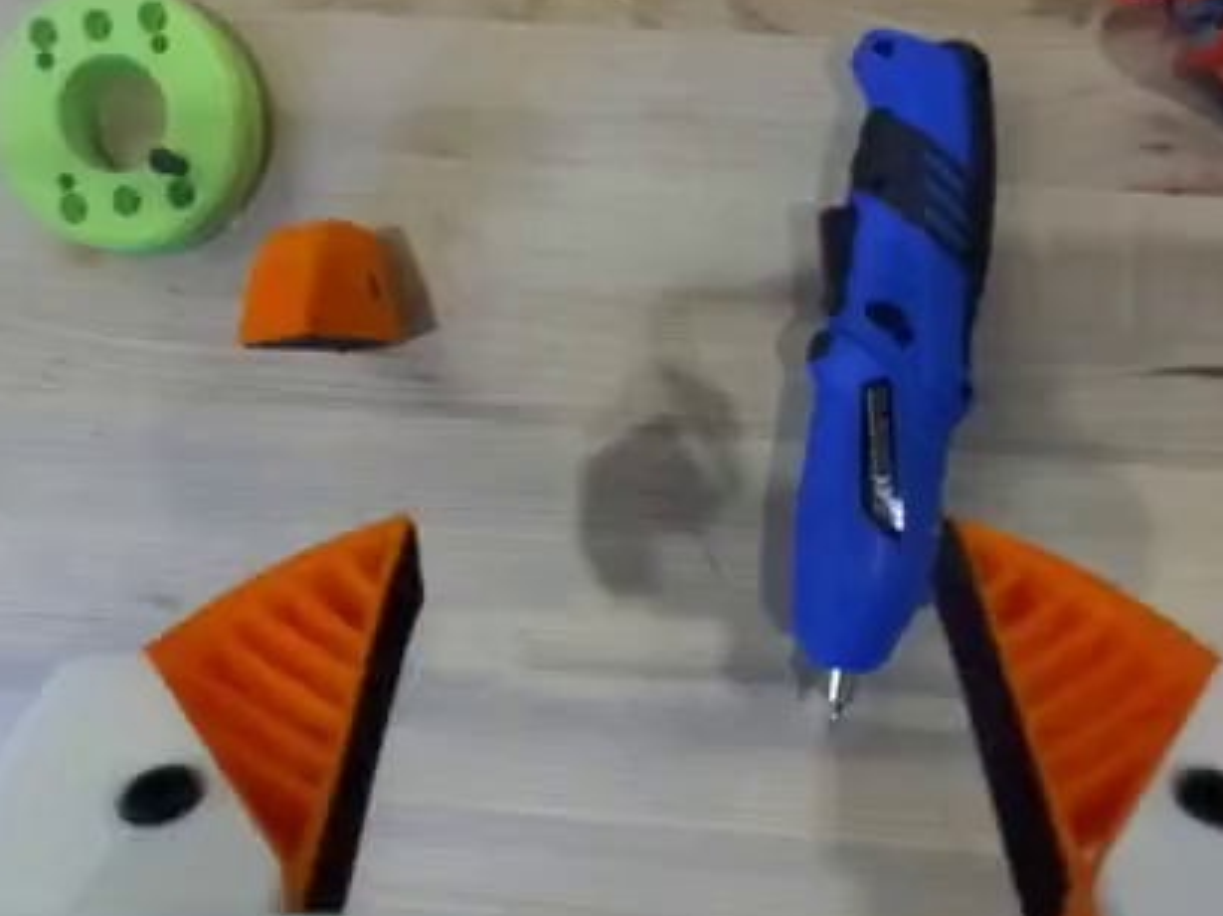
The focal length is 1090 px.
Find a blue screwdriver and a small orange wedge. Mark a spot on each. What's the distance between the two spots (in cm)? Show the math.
Blue screwdriver: at (896, 371), depth ≈ 33.8 cm
Small orange wedge: at (326, 287), depth ≈ 31.6 cm
Offset in the image plane ≈ 17.1 cm
Depth offset = 33.8 - 31.6 = 2.2 cm
Distance = sqrt(offset in the image plane^2 + depth offset^2) = sqrt(17.1^2 + 2.2^2) = 17.2 cm
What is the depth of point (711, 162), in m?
0.373
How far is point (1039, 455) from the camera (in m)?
0.380
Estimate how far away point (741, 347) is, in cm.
38.1
